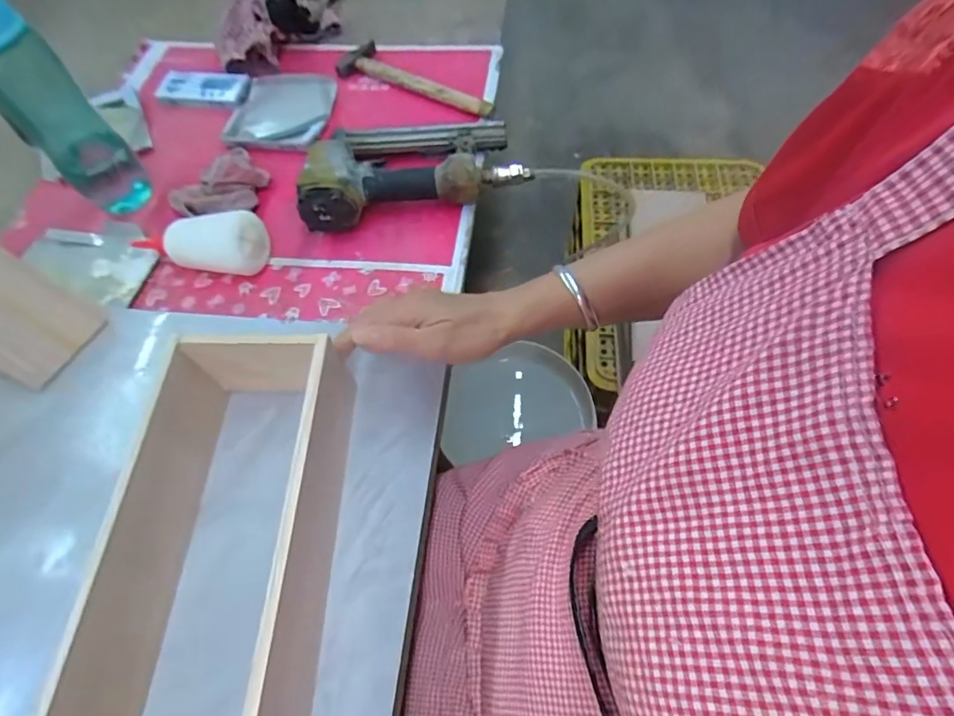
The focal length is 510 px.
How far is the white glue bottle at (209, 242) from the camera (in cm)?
54.4
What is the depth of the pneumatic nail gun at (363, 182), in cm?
58.1
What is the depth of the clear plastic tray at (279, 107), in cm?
67.5
